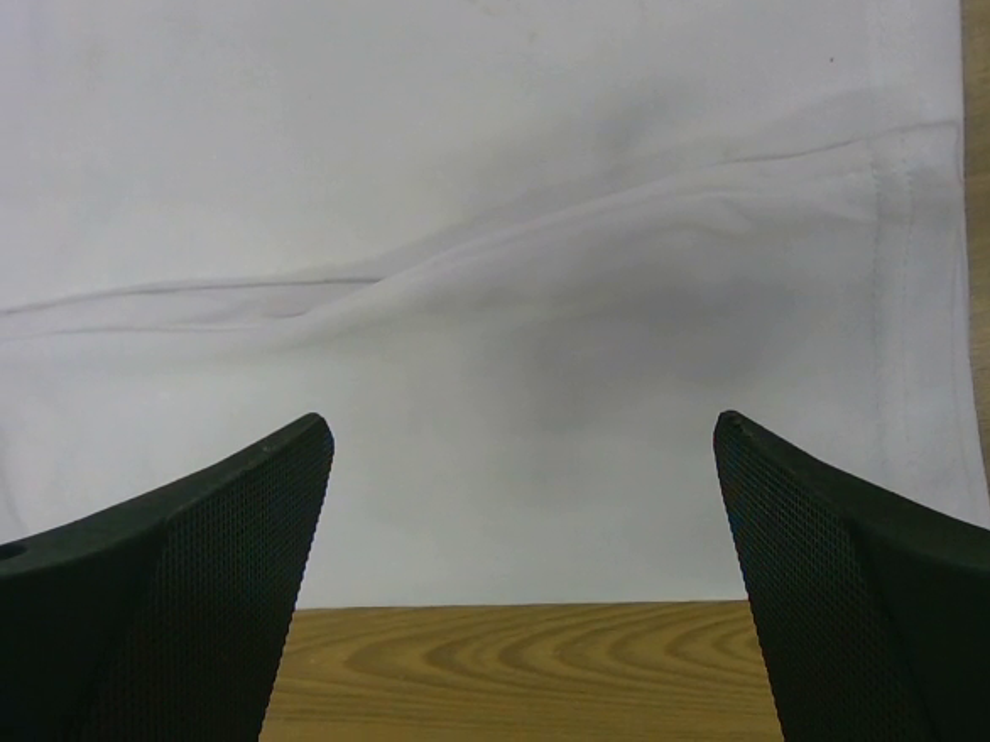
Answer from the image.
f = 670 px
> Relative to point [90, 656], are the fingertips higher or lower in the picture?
higher
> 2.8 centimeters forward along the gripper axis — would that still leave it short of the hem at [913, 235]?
yes
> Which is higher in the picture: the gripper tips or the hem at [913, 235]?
the hem at [913, 235]
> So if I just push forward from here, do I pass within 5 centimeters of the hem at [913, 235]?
no
